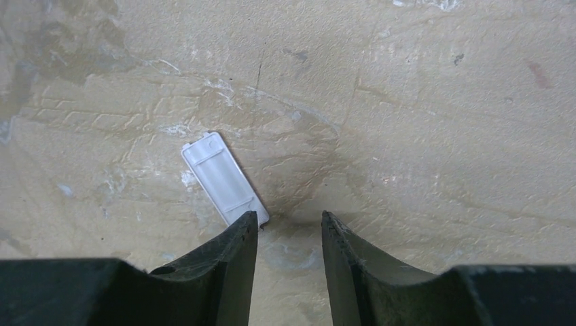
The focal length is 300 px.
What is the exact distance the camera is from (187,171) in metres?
0.160

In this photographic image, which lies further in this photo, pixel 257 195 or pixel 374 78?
pixel 257 195

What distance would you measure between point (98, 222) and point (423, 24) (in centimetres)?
20.4

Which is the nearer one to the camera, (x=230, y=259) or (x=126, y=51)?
(x=230, y=259)

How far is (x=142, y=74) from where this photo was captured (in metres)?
0.146

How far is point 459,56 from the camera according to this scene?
0.131 metres

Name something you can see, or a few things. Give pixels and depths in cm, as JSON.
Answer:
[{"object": "cover plate", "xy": [225, 178], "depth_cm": 15.9}]

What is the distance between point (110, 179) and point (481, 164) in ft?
0.648

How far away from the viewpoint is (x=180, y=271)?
0.234 ft

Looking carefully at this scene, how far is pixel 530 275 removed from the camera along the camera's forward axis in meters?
0.033

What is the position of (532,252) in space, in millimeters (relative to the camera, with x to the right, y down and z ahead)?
(128, 46, 156)

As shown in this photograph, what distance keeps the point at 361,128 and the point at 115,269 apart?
12.6 centimetres

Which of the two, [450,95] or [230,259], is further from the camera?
[450,95]

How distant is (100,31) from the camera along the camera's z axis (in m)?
0.141

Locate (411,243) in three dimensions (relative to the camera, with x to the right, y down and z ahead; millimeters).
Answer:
(65, 42, 161)

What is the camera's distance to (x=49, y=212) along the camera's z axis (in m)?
0.176

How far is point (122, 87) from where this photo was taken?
14.9cm

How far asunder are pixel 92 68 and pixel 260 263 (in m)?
0.137
